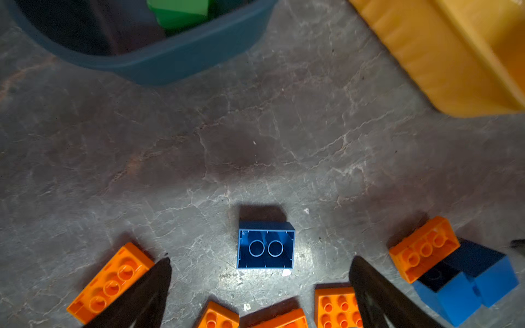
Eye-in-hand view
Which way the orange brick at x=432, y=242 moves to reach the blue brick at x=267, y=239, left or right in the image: left.
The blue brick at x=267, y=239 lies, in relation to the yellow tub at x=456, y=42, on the left side of it in the image.
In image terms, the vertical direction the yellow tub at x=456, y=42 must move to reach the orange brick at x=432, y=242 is down.
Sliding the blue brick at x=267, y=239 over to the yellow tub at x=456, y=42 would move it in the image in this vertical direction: up.
